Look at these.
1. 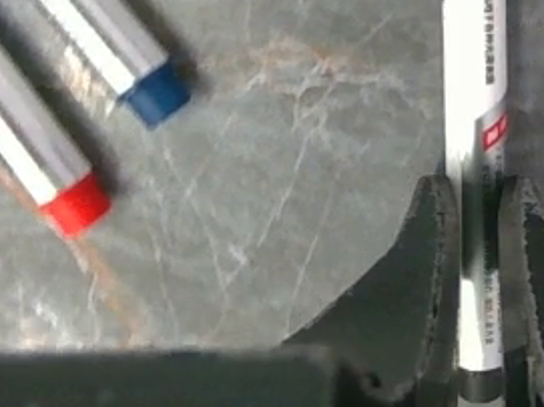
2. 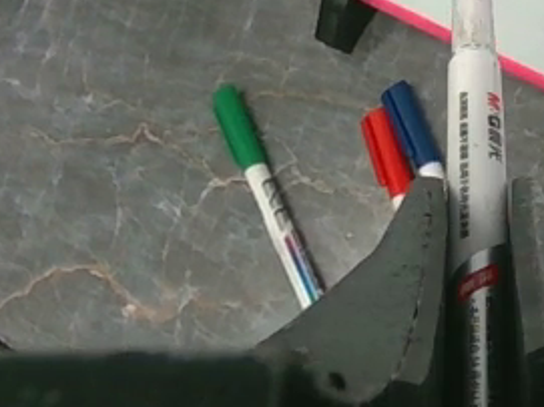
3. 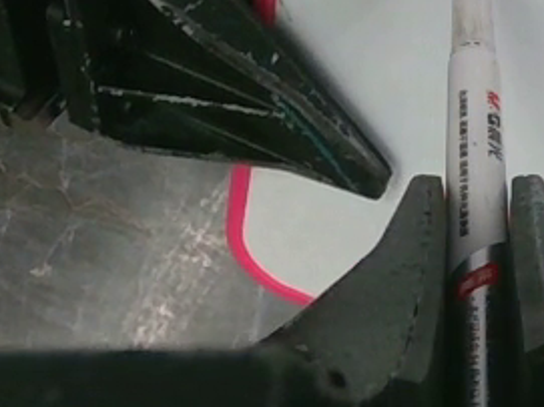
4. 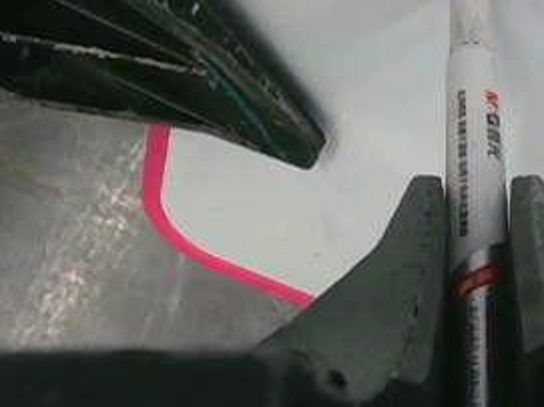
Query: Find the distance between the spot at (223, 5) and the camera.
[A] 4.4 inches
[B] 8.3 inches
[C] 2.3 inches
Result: [B] 8.3 inches
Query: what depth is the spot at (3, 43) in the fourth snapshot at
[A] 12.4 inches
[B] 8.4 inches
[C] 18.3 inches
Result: [B] 8.4 inches
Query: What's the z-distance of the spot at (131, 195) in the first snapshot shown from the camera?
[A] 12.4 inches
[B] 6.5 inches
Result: [B] 6.5 inches
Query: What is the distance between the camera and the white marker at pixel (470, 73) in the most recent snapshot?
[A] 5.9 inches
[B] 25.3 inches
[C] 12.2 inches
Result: [A] 5.9 inches
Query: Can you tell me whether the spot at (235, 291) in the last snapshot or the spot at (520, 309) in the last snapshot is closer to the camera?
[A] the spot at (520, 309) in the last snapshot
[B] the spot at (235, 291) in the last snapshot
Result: [A] the spot at (520, 309) in the last snapshot
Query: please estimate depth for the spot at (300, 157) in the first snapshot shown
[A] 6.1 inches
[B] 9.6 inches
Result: [A] 6.1 inches
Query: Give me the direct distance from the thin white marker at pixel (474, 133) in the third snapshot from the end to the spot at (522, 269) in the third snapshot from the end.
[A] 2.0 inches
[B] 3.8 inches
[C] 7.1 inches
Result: [A] 2.0 inches
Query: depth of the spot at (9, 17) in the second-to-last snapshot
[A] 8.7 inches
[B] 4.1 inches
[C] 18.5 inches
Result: [A] 8.7 inches
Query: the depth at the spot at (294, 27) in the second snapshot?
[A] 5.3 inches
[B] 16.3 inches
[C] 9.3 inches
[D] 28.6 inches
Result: [B] 16.3 inches
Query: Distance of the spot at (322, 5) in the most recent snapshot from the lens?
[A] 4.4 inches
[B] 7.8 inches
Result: [B] 7.8 inches
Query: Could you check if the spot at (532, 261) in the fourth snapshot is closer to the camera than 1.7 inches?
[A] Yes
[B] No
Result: [B] No
